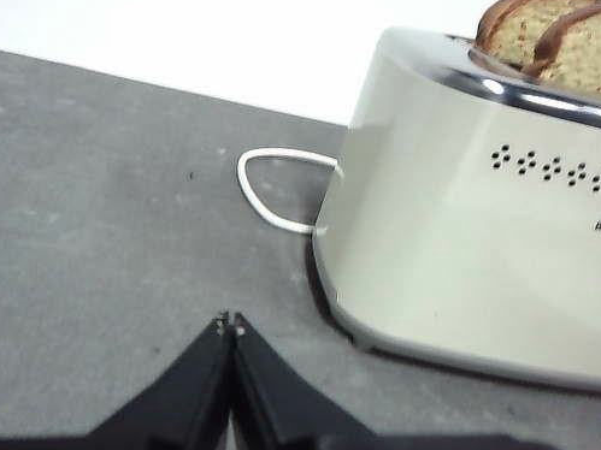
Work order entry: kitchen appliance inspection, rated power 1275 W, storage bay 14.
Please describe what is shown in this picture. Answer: A cream-coloured toaster with bread protruding from its top stands on a dark grey surface, with a looped white cord beside it and dark gripper fingers at the lower edge.
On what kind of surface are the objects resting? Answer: A dark grey, flat surface.
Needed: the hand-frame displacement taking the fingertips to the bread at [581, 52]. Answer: 0.222 m to the right, 0.050 m up and 0.246 m forward.
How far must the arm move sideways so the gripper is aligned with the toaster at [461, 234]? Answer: 0.126 m to the right.
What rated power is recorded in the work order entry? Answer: The recorded rated power is 1275 W.
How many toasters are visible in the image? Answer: One toaster.
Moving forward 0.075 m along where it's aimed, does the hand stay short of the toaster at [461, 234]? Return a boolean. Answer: True
